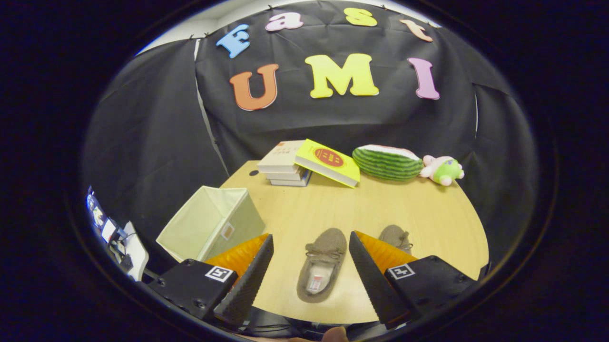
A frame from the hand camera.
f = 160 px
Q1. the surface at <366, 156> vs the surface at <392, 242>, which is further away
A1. That's the surface at <366, 156>.

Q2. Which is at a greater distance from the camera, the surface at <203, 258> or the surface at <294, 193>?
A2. The surface at <294, 193> is the more distant one.

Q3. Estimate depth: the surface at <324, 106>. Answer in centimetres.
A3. Looks like 71.8 centimetres.

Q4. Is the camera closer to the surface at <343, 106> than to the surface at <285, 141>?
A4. Yes.

